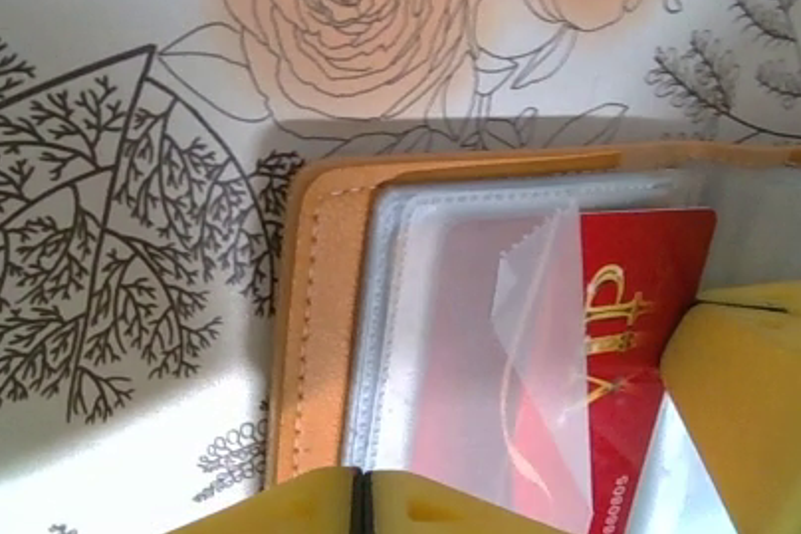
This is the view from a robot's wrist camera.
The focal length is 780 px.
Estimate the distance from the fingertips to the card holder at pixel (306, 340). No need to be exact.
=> Around 2 cm to the card holder at pixel (306, 340).
